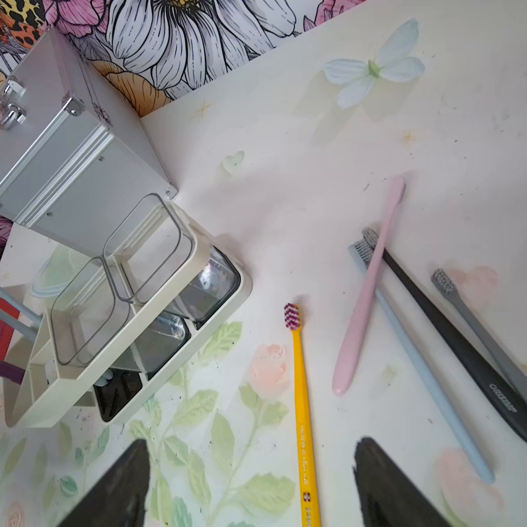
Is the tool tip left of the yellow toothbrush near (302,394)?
yep
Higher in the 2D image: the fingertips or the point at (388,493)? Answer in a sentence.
In the 2D image, the fingertips appear higher than the point at (388,493).
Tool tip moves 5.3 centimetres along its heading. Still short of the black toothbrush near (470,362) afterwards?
yep
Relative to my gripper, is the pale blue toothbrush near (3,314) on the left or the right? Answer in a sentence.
To bring the tool in line with the pale blue toothbrush near (3,314), nudge it left.
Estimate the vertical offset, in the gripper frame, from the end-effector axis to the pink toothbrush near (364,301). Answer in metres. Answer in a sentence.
For the arm to point straight at the pink toothbrush near (364,301), its up/down shift in the end effector's frame is 0.044 metres down.
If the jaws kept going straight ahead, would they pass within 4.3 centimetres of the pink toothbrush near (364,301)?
nope
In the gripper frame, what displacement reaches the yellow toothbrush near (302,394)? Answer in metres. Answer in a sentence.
Measured from the fingertips in the tool frame, the yellow toothbrush near (302,394) lies 0.042 metres right, 0.112 metres down and 0.130 metres forward.
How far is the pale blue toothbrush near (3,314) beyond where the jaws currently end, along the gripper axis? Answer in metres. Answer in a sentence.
The approach-axis offset between the TCP and the pale blue toothbrush near (3,314) is 0.166 metres.
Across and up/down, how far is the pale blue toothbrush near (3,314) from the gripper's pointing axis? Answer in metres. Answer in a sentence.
Aligning the claw with the pale blue toothbrush near (3,314) in the gripper's frame takes 0.228 metres left and 0.061 metres down.
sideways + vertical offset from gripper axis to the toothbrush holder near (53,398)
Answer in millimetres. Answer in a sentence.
Aligning the claw with the toothbrush holder near (53,398) in the end effector's frame takes 173 millimetres left and 114 millimetres down.
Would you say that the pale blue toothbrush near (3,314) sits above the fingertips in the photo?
Yep.
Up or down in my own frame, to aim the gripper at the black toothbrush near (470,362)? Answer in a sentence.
In the gripper frame, pointing straight at the black toothbrush near (470,362) requires the gripper to move down.
